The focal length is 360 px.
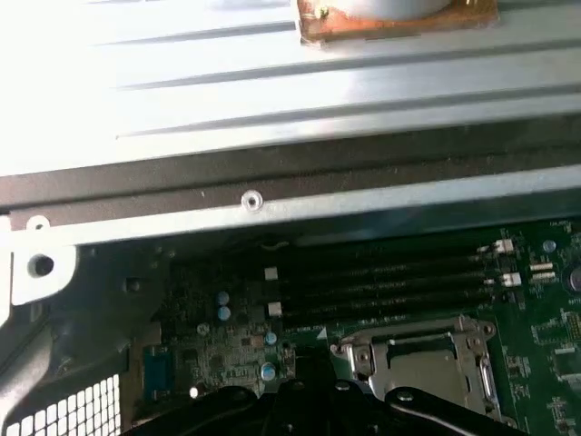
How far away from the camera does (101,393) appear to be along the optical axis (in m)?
0.162

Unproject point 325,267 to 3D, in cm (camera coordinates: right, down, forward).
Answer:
(2.2, 2.9, 22.8)

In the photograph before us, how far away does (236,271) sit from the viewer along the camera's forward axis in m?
0.228

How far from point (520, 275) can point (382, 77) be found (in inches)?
6.79

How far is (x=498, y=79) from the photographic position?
10.90 inches

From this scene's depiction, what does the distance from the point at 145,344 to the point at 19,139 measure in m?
0.193

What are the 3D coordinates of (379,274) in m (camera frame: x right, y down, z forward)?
(0.056, 0.033, 0.227)

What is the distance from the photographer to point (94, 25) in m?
0.287

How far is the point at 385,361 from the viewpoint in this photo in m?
0.210

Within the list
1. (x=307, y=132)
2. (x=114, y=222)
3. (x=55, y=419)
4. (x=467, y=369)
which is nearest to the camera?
(x=114, y=222)

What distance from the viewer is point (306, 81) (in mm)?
277

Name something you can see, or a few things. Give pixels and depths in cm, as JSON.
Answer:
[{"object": "cpu cover", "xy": [363, 357], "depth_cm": 21.3}]

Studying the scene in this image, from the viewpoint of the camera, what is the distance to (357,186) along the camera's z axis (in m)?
0.085

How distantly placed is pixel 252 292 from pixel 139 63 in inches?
7.96

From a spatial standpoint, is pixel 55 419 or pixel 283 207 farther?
pixel 55 419

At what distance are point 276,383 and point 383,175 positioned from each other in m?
0.172

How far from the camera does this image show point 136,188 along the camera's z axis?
83mm

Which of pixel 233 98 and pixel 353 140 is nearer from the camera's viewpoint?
pixel 353 140
